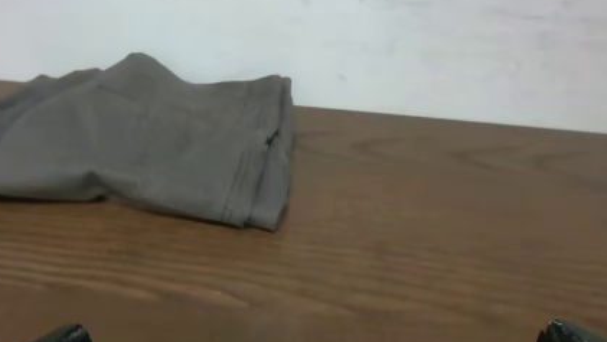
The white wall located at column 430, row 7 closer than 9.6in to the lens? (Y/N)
N
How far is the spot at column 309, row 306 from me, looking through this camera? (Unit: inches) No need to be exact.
Seen from the camera, the spot at column 309, row 306 lies at a depth of 13in.
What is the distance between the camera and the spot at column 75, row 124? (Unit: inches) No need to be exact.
The spot at column 75, row 124 lies at roughly 16in from the camera.
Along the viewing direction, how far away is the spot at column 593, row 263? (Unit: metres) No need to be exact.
The spot at column 593, row 263 sits 0.38m from the camera.
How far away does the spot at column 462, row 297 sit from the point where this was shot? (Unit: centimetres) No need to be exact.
The spot at column 462, row 297 is at a depth of 34cm.
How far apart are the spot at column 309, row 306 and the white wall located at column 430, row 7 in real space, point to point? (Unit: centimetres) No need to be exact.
The spot at column 309, row 306 and the white wall located at column 430, row 7 are 38cm apart.
